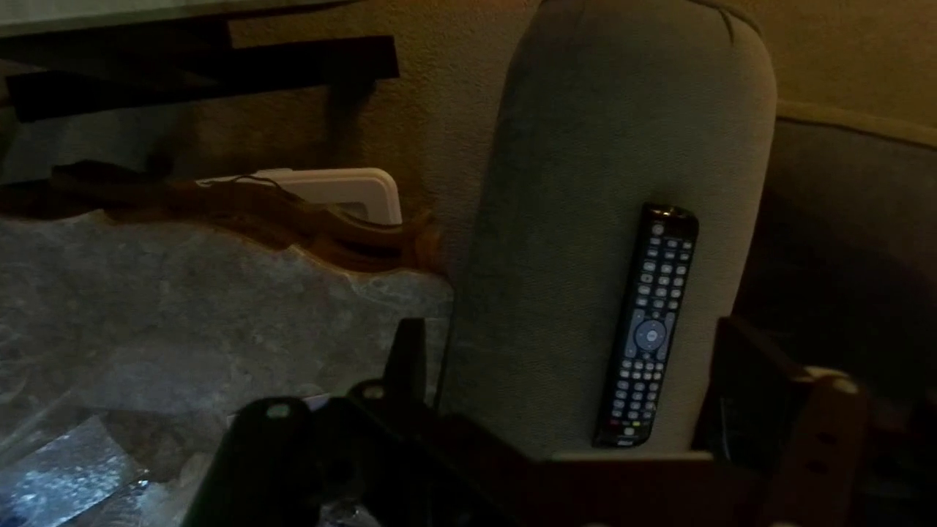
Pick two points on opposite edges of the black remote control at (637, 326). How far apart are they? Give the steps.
Actual size ≈ 4.7 cm
Endpoints: (617, 322), (673, 334)
Size in pixels = sqrt((673 - 617)^2 + (334 - 322)^2) = 57 px
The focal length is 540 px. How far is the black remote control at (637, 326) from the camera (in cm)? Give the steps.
Depth = focal length * actual size / size in pixels = 540 * 4.7 / 57 = 44.5 cm
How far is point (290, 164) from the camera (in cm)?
107.3
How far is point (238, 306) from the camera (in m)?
0.551
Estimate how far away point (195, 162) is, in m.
1.040
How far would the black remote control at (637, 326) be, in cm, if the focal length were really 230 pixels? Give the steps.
Depth = focal length * actual size / size in pixels = 230 * 4.7 / 57 = 19.0 cm
